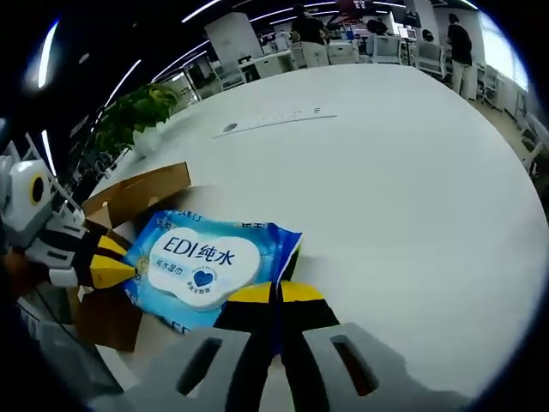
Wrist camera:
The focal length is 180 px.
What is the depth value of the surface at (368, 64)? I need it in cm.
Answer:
~54 centimeters
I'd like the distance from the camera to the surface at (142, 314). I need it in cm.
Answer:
~16 centimeters
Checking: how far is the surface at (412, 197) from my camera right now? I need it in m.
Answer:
~0.15 meters
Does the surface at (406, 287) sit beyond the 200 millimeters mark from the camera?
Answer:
no
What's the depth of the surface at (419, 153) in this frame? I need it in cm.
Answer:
~18 centimeters
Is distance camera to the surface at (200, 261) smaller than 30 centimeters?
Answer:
yes
